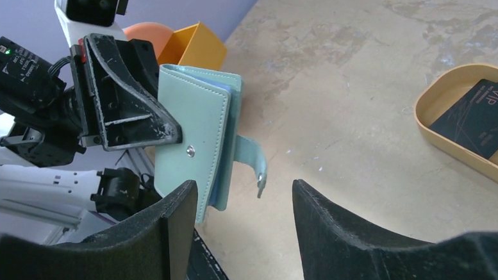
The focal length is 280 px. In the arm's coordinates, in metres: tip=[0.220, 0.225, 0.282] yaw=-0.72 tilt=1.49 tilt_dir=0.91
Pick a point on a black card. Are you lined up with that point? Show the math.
Black card: pixel (475, 123)
Going straight down, the gripper lands at: (374, 266)
Error right in the image ≈ 0.150 m
Error up in the image ≈ 0.130 m
Image right, in the arm's axes = (cos(yaw), sin(yaw)) = (cos(-0.72), sin(-0.72)) = (0.752, -0.659)
Image up, in the arm's axes = (-sin(yaw), cos(yaw)) = (0.659, 0.752)
Move = error right * image right + error up * image up = 0.150 * (0.752, -0.659) + 0.130 * (0.659, 0.752) = (0.198, -0.001) m
Goal = tip + move = (0.220, 0.225) + (0.198, -0.001) = (0.418, 0.224) m
Length of the move = sqrt(0.198^2 + (-0.001)^2) = 0.198 m
Lined up (within 0.02 m)? 0.198 >= 0.02, so no
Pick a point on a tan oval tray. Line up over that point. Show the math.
Tan oval tray: pixel (454, 83)
Going straight down, the gripper lands at: (374, 266)
Error right in the image ≈ 0.152 m
Error up in the image ≈ 0.196 m
Image right, in the arm's axes = (cos(yaw), sin(yaw)) = (cos(-0.72), sin(-0.72)) = (0.752, -0.659)
Image up, in the arm's axes = (-sin(yaw), cos(yaw)) = (0.659, 0.752)
Move = error right * image right + error up * image up = 0.152 * (0.752, -0.659) + 0.196 * (0.659, 0.752) = (0.243, 0.047) m
Goal = tip + move = (0.220, 0.225) + (0.243, 0.047) = (0.463, 0.272) m
Length of the move = sqrt(0.243^2 + 0.047^2) = 0.248 m
Lined up to begin with (within 0.02 m)? 0.248 >= 0.02, so no
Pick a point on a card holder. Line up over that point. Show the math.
Card holder: pixel (199, 97)
Going straight down, the gripper lands at: (374, 266)
Error right in the image ≈ -0.027 m
Error up in the image ≈ 0.068 m
Image right, in the arm's axes = (cos(yaw), sin(yaw)) = (cos(-0.72), sin(-0.72)) = (0.752, -0.659)
Image up, in the arm's axes = (-sin(yaw), cos(yaw)) = (0.659, 0.752)
Move = error right * image right + error up * image up = -0.027 * (0.752, -0.659) + 0.068 * (0.659, 0.752) = (0.025, 0.069) m
Goal = tip + move = (0.220, 0.225) + (0.025, 0.069) = (0.245, 0.294) m
Length of the move = sqrt(0.025^2 + 0.069^2) = 0.073 m
Lined up to begin with (within 0.02 m)? 0.073 >= 0.02, so no
